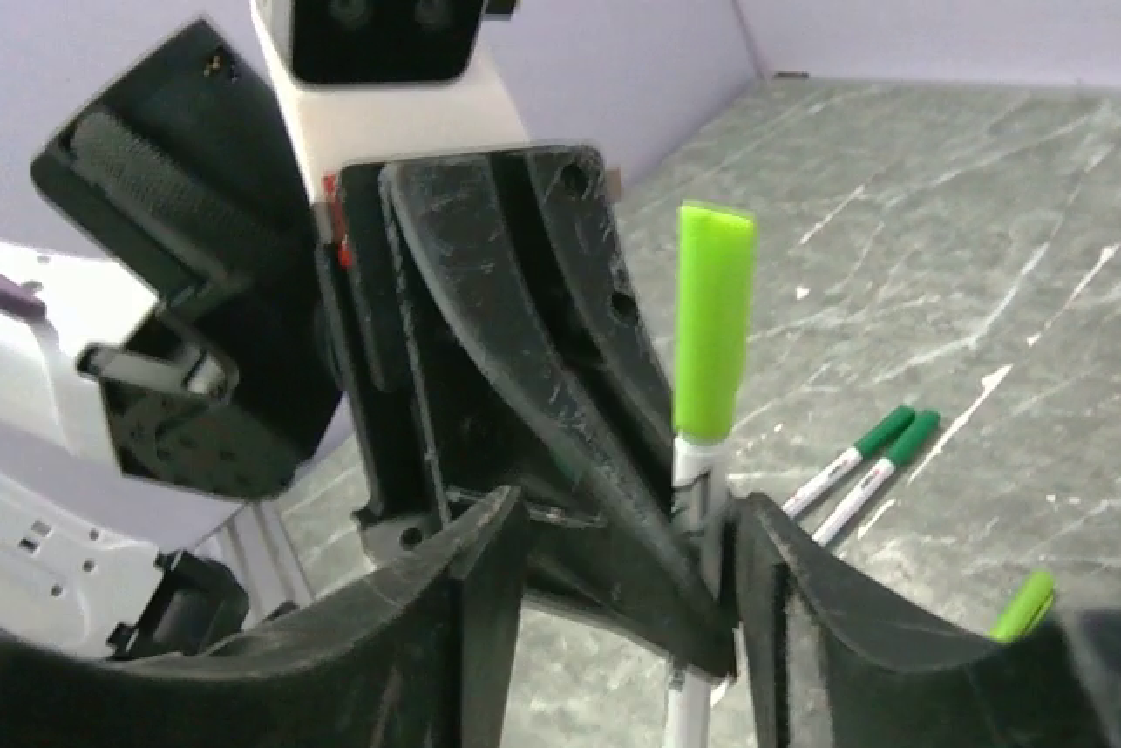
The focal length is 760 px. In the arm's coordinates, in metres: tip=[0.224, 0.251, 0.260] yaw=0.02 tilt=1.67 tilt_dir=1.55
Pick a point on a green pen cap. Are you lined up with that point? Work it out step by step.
Green pen cap: at (717, 231)
Going straight down, the gripper lands at: (643, 522)
Offset right in the image: about 0.036 m
Offset up in the image: about 0.013 m
Image right, in the arm's axes = (cos(yaw), sin(yaw)) = (cos(0.02), sin(0.02)) = (1.000, 0.020)
Image up, in the arm's axes = (-sin(yaw), cos(yaw)) = (-0.020, 1.000)
Move = offset right * image right + offset up * image up = 0.036 * (1.000, 0.020) + 0.013 * (-0.020, 1.000) = (0.036, 0.014) m
Goal = tip + move = (0.224, 0.251) + (0.036, 0.014) = (0.260, 0.265) m
Distance to move = sqrt(0.036^2 + 0.014^2) = 0.039 m
Lined up (within 0.02 m)? 0.039 >= 0.02, so no
